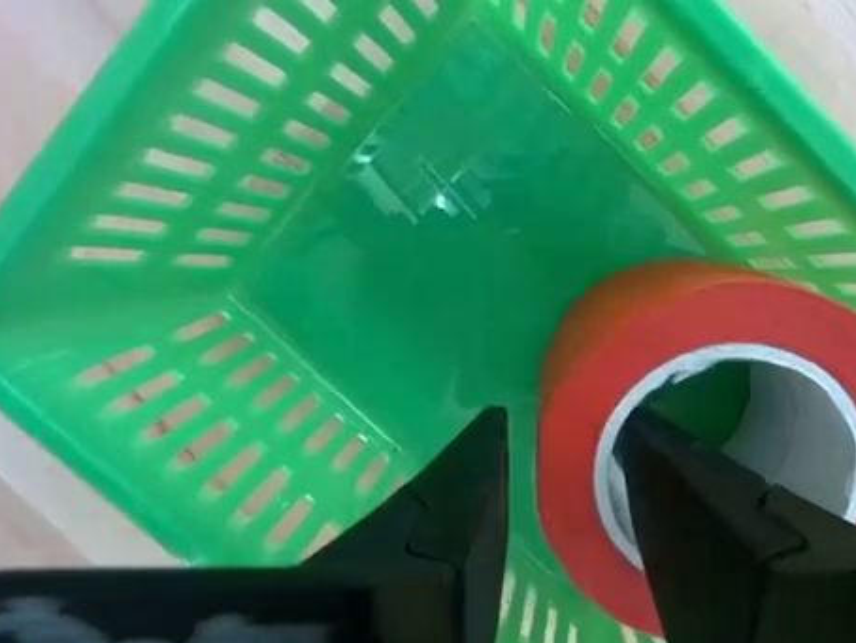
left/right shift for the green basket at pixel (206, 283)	Left: 3 inches
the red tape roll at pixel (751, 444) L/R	Right
